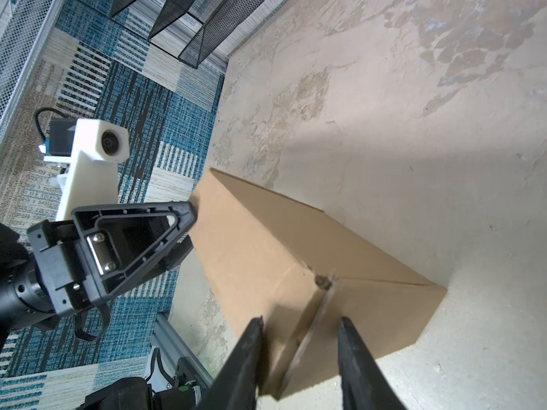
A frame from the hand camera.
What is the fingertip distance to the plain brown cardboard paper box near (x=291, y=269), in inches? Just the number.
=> 1
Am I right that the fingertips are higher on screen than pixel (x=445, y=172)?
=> no
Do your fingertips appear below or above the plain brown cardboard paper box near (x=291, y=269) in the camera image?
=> below
